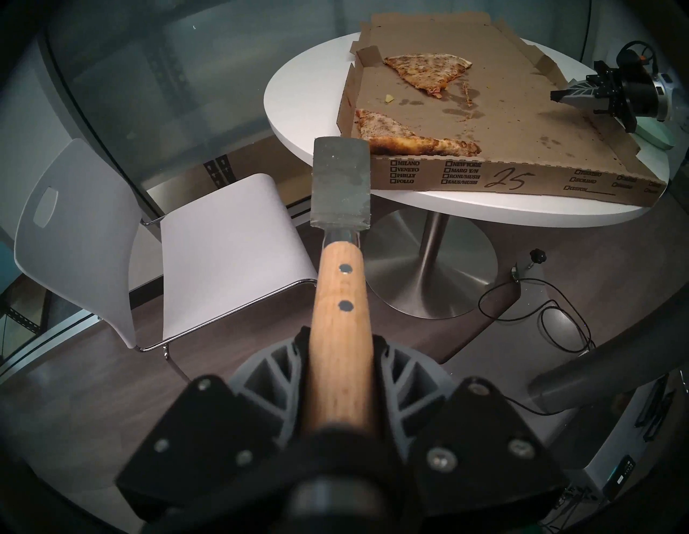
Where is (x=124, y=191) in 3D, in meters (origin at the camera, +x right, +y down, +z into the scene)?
(-0.605, -0.204, 0.638)

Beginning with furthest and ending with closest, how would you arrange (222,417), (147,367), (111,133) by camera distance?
(147,367) → (111,133) → (222,417)

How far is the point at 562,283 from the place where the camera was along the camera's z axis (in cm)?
97.1

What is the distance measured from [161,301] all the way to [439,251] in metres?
1.29

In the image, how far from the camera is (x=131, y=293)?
42.09 inches

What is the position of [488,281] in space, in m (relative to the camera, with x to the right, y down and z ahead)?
(0.586, 0.067, 1.012)

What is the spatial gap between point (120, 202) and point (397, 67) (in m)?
0.74

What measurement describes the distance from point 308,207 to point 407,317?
709 mm

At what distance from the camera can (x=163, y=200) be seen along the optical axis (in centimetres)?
94.1

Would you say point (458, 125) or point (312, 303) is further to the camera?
point (312, 303)

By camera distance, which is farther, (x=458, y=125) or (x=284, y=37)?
(x=284, y=37)

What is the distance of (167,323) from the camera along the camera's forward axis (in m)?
0.57

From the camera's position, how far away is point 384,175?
276mm

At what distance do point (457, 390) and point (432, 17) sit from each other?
1104 mm

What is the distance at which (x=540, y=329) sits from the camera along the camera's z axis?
0.80m

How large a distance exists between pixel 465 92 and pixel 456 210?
11.21 inches

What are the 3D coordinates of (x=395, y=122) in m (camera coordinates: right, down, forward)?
(0.074, -0.201, 0.353)

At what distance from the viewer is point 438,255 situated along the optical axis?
1.11 meters

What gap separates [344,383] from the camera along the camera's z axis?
9.1 centimetres

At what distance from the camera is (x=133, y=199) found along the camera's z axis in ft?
2.23

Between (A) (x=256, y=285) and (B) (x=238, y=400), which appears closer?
(B) (x=238, y=400)

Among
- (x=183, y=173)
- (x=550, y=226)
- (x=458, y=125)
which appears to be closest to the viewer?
(x=550, y=226)

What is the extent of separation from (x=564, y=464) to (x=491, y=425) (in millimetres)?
771
